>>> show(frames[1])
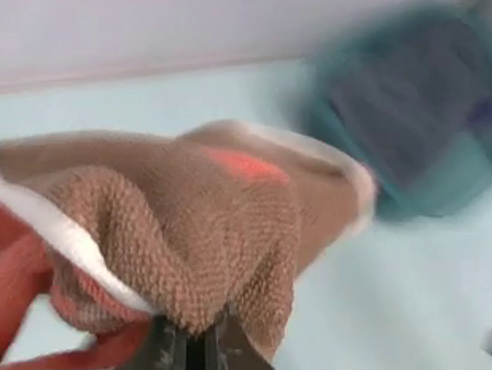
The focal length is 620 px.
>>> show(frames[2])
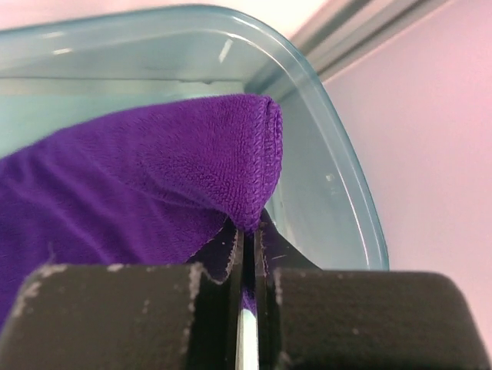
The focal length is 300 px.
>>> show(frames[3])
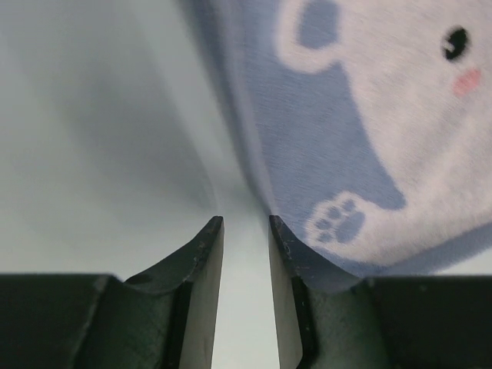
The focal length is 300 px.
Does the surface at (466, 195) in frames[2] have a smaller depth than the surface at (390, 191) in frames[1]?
yep
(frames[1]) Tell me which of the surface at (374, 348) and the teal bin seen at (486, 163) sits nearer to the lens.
the surface at (374, 348)
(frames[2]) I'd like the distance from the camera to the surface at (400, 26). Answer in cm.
~18.2 cm
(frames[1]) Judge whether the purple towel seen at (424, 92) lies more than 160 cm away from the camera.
nope
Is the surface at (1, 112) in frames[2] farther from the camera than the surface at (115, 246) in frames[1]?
yep
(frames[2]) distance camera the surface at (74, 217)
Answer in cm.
~19.2 cm
